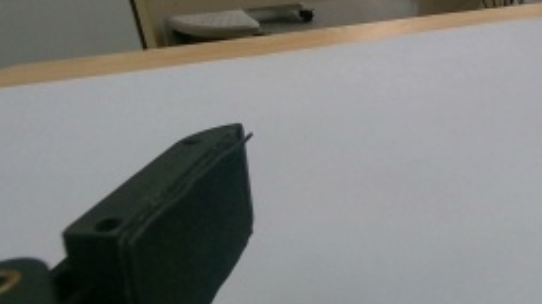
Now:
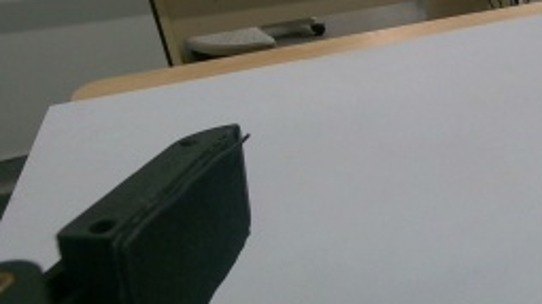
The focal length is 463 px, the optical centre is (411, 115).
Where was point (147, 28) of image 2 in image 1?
[119, 6]
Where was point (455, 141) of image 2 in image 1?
[406, 167]
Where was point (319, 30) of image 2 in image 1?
[308, 17]
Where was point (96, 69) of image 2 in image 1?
[63, 44]
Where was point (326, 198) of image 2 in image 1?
hidden
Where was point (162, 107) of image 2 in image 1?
[76, 103]
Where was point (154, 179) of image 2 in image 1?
on the gripper
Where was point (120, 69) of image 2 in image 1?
[89, 45]
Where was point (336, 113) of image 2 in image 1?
[275, 123]
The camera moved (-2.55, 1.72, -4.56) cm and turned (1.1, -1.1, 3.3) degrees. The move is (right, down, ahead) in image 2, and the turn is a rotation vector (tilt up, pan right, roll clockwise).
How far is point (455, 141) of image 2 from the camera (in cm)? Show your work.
In image 1: (406, 167)
Lens distortion: small
Without the rotation = (406, 167) rotated by (-1.1, 1.1, -3.3) degrees = (418, 176)
Disparity in x = 418 - 455 = -37 px
Pixels from centre = 418 - 411 = 7 px
Depth = (focal length * move right - pixels from centre * move ahead) / disparity = (463 * (-2.55) - 7 * (-4.56)) / (-37) = (-1180.65 - (-31.92)) / (-37) = -1148.73 / (-37) = 31.0 cm
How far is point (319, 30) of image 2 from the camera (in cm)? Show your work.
In image 1: (308, 17)
Lens distortion: small
Without the rotation = (308, 17) rotated by (-1.1, 1.1, -3.3) degrees = (312, 32)
Disparity in x = 312 - 319 = -7 px, too small to triangulate
Depth by eye: about 223.2 cm
